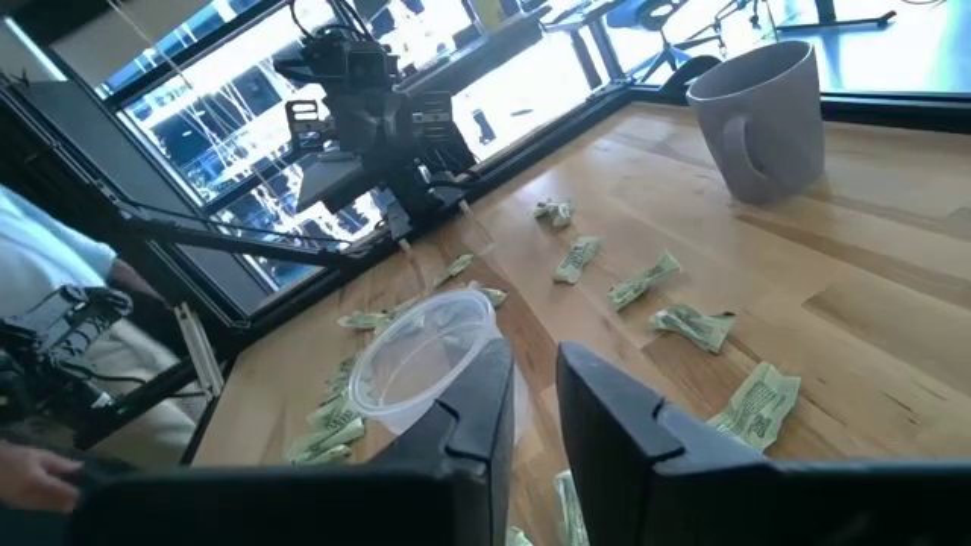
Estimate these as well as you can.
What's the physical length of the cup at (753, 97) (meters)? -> About 0.119m, I think.
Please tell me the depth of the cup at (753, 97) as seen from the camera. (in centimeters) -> About 33.7cm from the camera.
